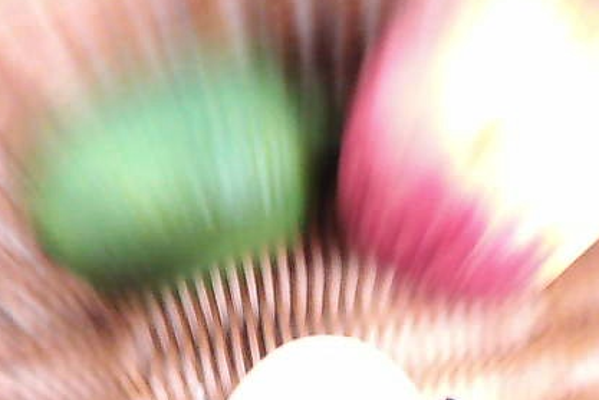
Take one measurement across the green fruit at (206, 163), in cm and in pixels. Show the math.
Physical span ≈ 8.0 cm
Endpoints: (35, 225), (305, 128)
Span in pixels = √((305 − 35)² + (225 − 128)²) = 287 px
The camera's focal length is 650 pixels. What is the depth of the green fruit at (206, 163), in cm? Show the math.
Distance = focal length × physical span / span in pixels = 650 × 8.0 / 287 = 18.1 cm
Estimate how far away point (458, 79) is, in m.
0.161
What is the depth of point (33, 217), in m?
0.183
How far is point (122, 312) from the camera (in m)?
0.214
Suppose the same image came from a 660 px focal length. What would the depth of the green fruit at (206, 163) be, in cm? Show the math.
Distance = focal length × physical span / span in pixels = 660 × 8.0 / 287 = 18.4 cm
